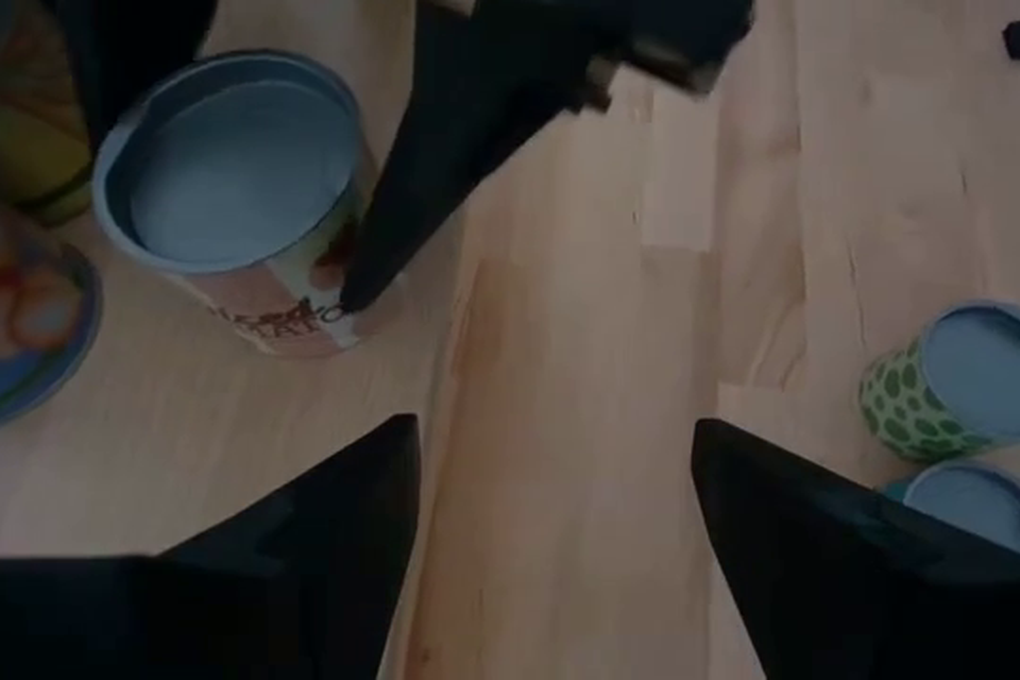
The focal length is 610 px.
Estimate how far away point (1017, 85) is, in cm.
38.2
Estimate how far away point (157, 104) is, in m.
0.15
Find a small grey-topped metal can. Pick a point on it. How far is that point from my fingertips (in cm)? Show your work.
Where the fingertips would meet: pixel (570, 452), depth ≈ 11.0 cm
Small grey-topped metal can: pixel (973, 390), depth ≈ 26.2 cm
Forward = object depth - fingertip depth = 26.2 - 11.0 = 15.2 cm
Right of the fingertips ≈ 18.9 cm
Down from the fingertips ≈ 0.0 cm
Straight-line distance = √(forward² + right² + down²) = √(15.2² + 18.9² + 0.0²) = 24.3 cm
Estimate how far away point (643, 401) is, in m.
0.32
